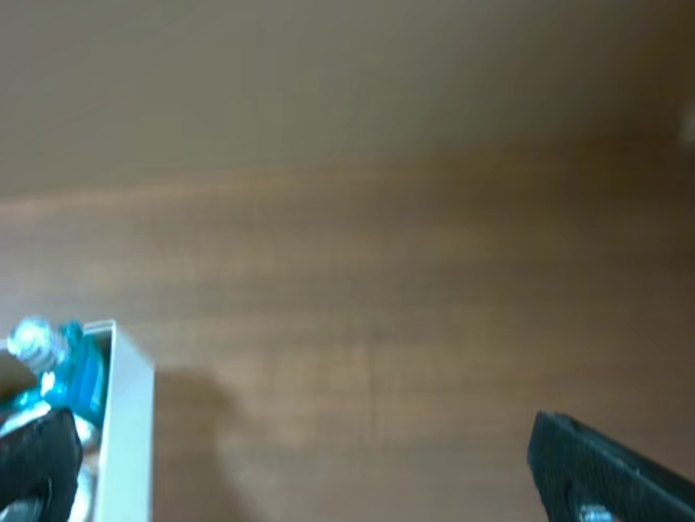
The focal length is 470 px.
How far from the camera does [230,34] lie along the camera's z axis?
0.49 metres

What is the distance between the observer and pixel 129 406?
1.339 ft

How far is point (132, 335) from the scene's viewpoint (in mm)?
523

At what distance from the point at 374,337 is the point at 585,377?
8.43 inches

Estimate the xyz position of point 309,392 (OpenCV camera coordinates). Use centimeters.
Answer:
(-4.0, 13.4, 48.1)

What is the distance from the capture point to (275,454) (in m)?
0.45

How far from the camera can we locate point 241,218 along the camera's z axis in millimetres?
623

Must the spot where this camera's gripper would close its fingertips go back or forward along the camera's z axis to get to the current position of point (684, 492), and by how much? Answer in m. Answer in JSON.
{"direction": "back", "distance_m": 0.030}

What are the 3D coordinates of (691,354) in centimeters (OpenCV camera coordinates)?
(34.7, 9.5, 49.5)

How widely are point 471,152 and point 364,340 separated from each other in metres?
0.33

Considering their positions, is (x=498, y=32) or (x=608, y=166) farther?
(x=608, y=166)

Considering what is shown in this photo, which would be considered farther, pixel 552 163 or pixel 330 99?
pixel 552 163

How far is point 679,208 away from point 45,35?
2.505 feet

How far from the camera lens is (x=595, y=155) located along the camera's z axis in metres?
0.67

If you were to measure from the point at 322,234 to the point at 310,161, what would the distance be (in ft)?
0.41

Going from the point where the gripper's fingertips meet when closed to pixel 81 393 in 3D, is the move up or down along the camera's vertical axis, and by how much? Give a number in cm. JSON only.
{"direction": "down", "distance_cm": 7.3}

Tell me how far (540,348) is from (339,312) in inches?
8.48

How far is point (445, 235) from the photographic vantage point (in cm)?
59.5

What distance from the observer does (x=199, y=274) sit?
1.870ft

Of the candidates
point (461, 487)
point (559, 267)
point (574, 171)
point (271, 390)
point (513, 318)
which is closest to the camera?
point (461, 487)

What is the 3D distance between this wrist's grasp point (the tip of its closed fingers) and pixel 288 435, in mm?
389

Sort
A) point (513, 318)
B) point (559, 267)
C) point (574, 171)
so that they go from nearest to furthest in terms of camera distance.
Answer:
point (513, 318) < point (559, 267) < point (574, 171)

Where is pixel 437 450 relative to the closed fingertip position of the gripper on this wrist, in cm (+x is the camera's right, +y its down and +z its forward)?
(9.1, 14.2, 35.1)

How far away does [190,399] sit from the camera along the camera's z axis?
0.48 meters

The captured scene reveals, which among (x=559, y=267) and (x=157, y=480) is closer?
(x=157, y=480)

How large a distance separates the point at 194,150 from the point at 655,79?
597 millimetres

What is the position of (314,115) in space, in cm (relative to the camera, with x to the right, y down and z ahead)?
(-4.2, -18.6, 59.9)
